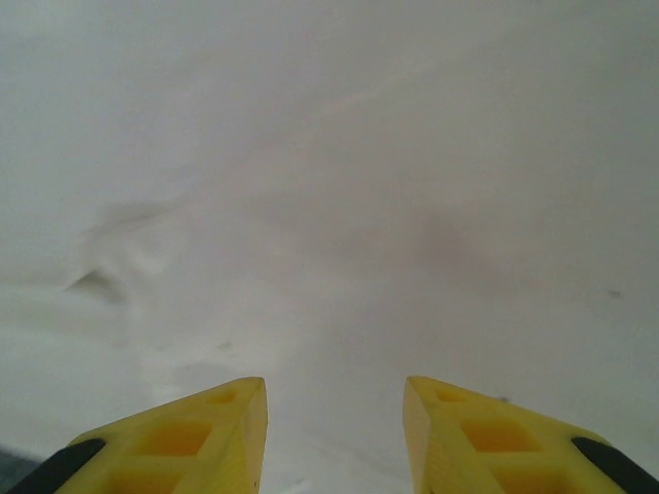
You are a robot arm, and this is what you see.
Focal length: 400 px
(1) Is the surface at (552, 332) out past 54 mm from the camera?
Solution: yes
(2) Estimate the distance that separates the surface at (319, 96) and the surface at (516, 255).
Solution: I get 76 mm.
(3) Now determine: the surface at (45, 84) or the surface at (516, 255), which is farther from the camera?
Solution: It's the surface at (45, 84).
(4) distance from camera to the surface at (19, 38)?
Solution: Maybe 152 mm.
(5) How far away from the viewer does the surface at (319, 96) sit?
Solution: It's 123 mm away.
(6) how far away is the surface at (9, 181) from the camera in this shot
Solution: Its depth is about 176 mm.
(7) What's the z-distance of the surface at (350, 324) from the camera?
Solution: Its depth is about 144 mm.
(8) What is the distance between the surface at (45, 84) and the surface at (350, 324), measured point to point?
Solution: Approximately 148 mm.
